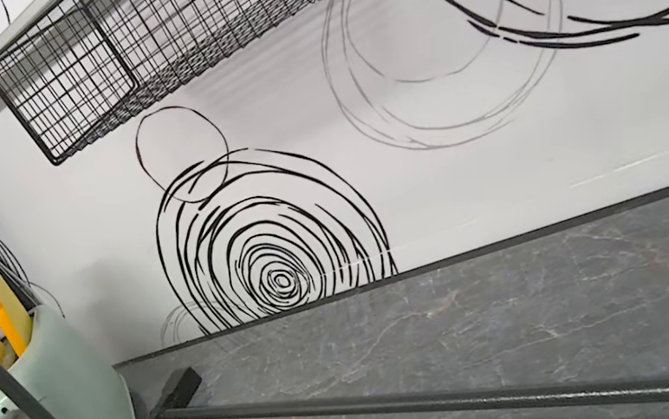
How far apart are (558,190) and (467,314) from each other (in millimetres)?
147

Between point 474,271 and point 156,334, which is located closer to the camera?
point 474,271

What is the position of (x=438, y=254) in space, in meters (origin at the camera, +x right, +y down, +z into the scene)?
(0.106, 0.048, 0.641)

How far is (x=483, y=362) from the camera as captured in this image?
0.463 meters

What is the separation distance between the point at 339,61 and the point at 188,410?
1.217 ft

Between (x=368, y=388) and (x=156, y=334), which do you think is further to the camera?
(x=156, y=334)

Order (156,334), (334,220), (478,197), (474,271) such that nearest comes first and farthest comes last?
(474,271) → (478,197) → (334,220) → (156,334)

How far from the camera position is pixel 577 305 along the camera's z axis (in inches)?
18.16

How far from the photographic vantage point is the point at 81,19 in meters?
0.579

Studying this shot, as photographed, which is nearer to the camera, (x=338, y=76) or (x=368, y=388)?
(x=368, y=388)

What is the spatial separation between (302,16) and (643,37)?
27.7 centimetres

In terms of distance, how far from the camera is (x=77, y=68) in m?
0.628

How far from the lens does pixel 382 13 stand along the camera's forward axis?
54.7 cm

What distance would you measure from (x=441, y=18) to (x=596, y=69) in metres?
0.131

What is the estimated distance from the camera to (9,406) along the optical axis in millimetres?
520

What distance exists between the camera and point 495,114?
0.566 meters

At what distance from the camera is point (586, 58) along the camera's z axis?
52.8 centimetres

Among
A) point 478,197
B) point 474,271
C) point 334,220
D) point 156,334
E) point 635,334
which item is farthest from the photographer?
point 156,334

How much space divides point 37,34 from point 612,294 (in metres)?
0.561

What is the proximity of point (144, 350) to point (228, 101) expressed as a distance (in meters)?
0.430

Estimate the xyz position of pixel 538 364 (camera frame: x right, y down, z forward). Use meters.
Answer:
(0.143, 0.106, 0.434)

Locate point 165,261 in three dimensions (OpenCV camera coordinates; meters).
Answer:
(-0.231, 0.067, 0.762)

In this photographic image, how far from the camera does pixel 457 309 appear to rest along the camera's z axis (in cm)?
52.8
